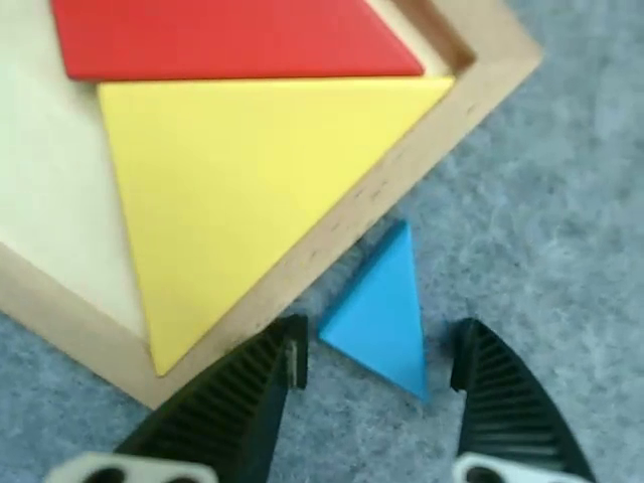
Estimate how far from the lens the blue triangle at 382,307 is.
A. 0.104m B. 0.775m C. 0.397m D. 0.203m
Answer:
A
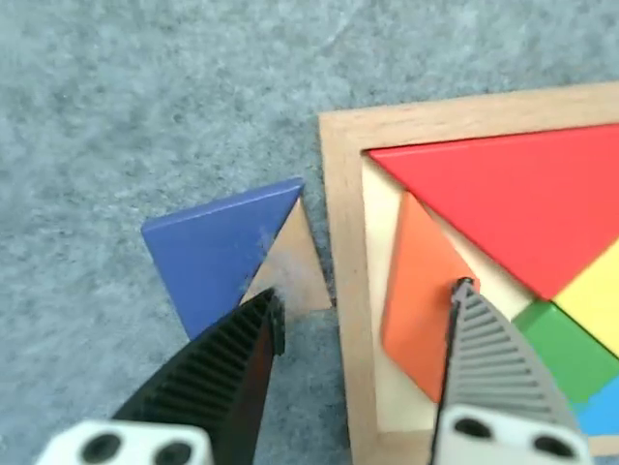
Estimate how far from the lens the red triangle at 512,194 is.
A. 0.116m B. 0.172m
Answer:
A
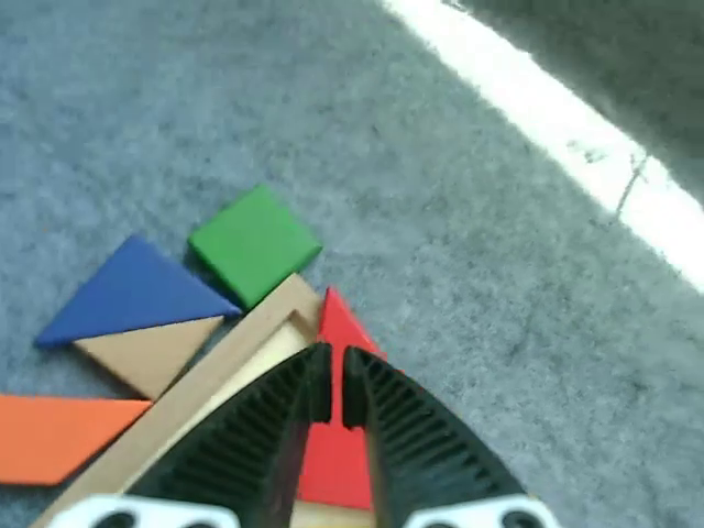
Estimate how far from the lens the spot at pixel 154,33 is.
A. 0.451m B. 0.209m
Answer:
B
